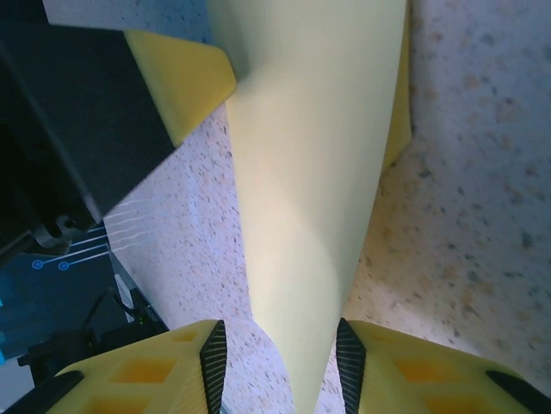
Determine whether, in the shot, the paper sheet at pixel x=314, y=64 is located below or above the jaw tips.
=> above
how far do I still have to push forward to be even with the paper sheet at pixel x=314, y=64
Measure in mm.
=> 45 mm
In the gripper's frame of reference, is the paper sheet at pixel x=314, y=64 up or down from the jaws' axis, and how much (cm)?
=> 7 cm up
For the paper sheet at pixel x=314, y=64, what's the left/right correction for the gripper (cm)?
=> 1 cm to the right
